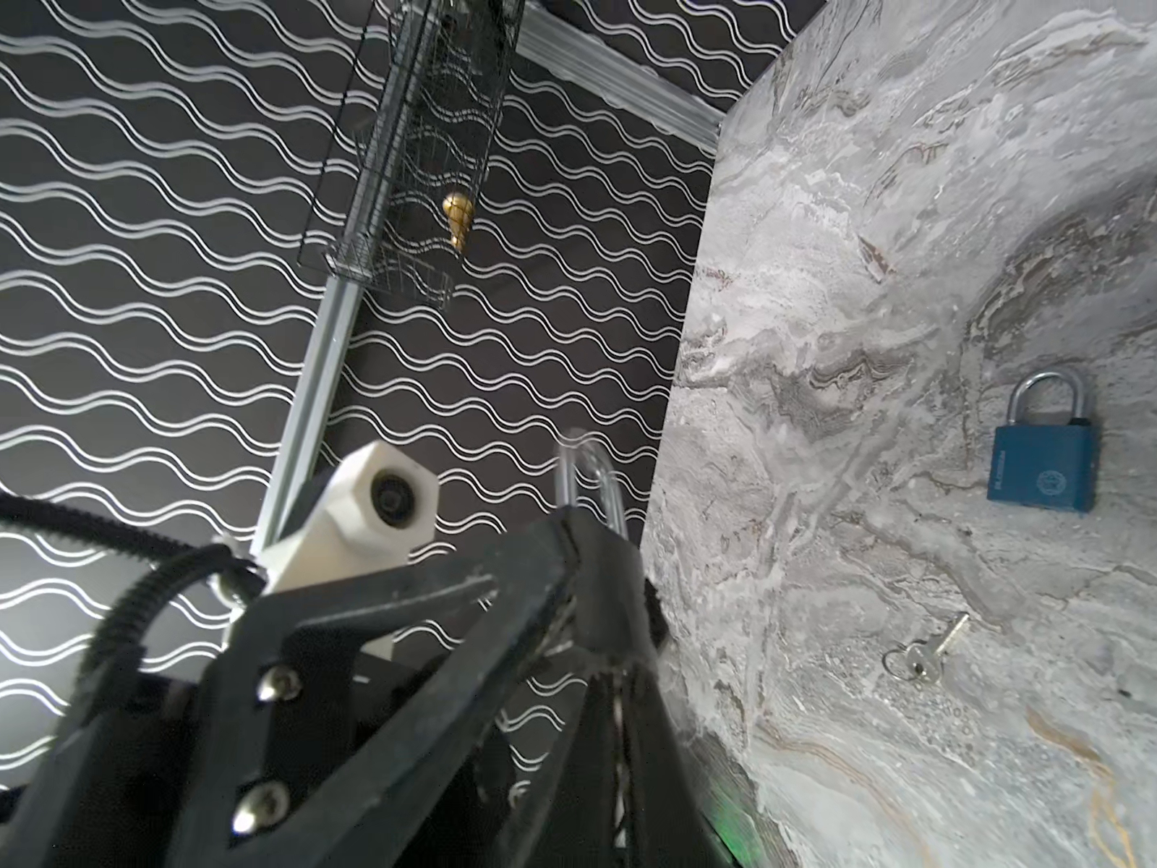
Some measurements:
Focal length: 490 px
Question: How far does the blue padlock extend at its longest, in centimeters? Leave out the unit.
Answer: 6.1

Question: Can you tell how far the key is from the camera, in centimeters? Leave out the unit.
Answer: 25.4

